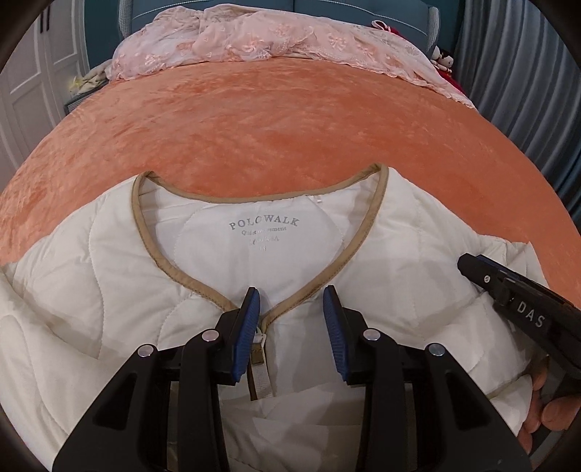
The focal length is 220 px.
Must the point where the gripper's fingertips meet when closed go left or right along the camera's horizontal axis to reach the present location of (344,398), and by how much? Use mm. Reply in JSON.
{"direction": "right", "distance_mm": 26}

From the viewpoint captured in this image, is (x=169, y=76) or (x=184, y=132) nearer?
(x=184, y=132)

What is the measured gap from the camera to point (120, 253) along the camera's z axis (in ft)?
0.374

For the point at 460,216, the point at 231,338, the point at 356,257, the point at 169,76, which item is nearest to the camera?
the point at 231,338

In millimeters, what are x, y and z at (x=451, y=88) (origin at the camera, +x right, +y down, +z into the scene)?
(758, -695, 669)

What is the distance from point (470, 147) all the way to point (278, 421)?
496mm

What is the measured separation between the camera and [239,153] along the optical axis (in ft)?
0.647

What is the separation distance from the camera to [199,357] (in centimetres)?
6.3

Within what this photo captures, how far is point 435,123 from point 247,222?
0.433 meters

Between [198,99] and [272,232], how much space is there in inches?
12.09

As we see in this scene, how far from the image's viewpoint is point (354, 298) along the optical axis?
116 millimetres

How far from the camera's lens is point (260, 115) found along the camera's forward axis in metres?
0.254

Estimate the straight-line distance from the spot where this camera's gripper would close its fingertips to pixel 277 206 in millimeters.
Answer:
58

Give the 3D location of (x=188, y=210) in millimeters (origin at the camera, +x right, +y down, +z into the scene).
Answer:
(-71, -18, 145)

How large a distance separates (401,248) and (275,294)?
0.084 metres

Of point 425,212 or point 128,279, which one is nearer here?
point 128,279

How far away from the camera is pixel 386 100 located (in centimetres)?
36.5

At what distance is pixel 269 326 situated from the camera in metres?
0.106

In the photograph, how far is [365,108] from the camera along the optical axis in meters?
0.306

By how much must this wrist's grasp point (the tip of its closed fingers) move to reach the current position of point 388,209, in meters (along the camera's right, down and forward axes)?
(0.066, -0.052, 0.008)

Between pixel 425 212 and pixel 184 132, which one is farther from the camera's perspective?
pixel 184 132

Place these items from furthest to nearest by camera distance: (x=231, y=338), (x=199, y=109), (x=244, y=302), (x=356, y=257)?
(x=199, y=109) → (x=356, y=257) → (x=244, y=302) → (x=231, y=338)

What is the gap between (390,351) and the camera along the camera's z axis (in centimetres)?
6.5

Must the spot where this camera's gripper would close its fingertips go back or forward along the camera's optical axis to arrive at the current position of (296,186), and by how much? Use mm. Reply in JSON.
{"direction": "forward", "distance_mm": 43}

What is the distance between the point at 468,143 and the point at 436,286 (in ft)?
1.295

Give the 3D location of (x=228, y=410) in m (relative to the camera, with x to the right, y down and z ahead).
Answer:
(-0.028, 0.081, 0.078)
